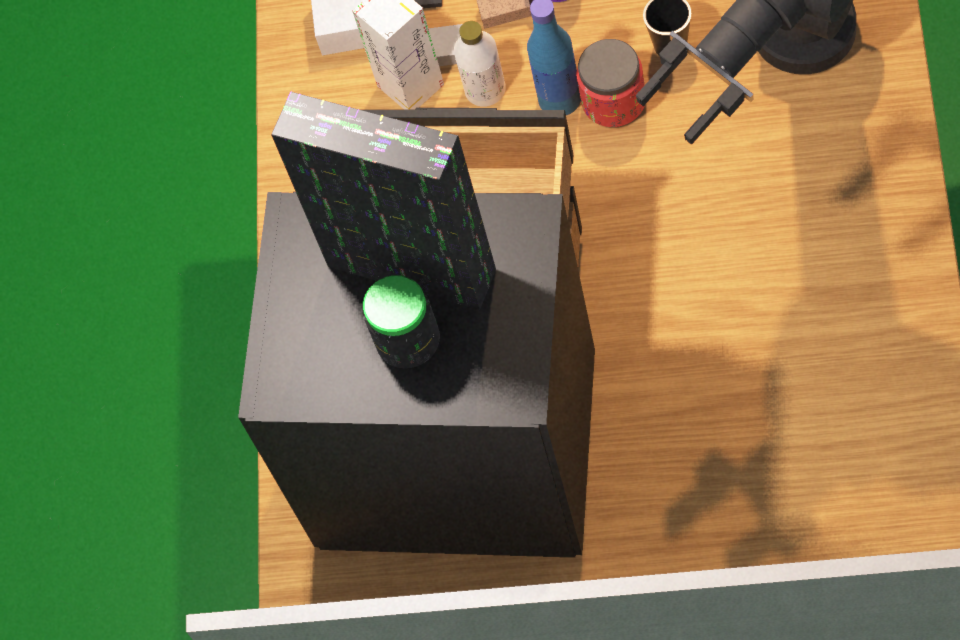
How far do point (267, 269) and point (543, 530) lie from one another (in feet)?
1.584

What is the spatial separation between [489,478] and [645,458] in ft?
1.120

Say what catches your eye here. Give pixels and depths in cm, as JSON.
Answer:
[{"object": "box", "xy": [386, 197], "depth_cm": 240.2}]

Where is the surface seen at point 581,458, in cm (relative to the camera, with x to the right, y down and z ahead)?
(12.6, 17.2, 288.2)

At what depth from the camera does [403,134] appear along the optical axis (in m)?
2.342

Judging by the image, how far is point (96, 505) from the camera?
3.707 metres

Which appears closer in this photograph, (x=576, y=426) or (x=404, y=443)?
(x=404, y=443)

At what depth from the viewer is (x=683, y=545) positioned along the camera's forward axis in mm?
2898

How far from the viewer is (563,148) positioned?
113.25 inches

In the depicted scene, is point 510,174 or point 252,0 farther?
point 252,0

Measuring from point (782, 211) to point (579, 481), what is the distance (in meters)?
0.490

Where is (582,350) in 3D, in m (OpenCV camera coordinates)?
(0.127, 0.038, 2.875)

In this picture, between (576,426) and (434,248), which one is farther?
(576,426)

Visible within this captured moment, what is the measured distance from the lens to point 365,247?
2545 millimetres

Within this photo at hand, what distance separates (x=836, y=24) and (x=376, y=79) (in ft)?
2.081

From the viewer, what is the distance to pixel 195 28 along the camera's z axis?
4.068m

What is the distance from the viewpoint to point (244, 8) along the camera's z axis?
407.3cm

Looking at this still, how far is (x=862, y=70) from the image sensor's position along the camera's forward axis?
3.150 m
